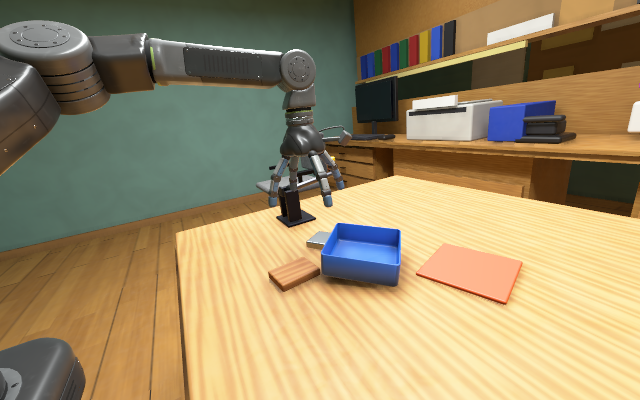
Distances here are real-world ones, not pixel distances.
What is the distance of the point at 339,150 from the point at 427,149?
1.536 metres

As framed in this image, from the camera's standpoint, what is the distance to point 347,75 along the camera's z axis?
438.6 centimetres

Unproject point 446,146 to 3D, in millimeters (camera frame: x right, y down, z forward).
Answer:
(985, -416, 2081)

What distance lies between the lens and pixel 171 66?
0.438 metres

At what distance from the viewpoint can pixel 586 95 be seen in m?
1.903

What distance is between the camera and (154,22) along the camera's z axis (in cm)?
304.9

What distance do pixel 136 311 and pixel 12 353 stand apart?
1720 mm

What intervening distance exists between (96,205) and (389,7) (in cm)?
434.4

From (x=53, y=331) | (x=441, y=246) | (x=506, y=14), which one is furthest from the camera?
(x=506, y=14)

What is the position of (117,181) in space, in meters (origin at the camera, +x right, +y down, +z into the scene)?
(-2.418, -0.221, 3.192)

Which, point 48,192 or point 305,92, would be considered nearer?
point 305,92

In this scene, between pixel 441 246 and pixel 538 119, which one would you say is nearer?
pixel 441 246

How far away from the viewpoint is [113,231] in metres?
3.244

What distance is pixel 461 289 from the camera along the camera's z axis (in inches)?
18.34

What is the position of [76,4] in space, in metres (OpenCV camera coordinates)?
(-2.477, -1.989, 2.720)

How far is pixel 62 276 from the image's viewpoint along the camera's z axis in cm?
234.5

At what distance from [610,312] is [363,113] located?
3478mm

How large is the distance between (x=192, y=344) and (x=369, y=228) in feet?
1.347

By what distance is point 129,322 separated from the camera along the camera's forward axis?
1.666 m

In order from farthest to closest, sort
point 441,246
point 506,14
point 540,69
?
1. point 540,69
2. point 506,14
3. point 441,246

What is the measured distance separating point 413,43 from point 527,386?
3663 mm

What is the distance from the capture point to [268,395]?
1.071ft

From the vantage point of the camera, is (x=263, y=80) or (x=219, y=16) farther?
(x=219, y=16)
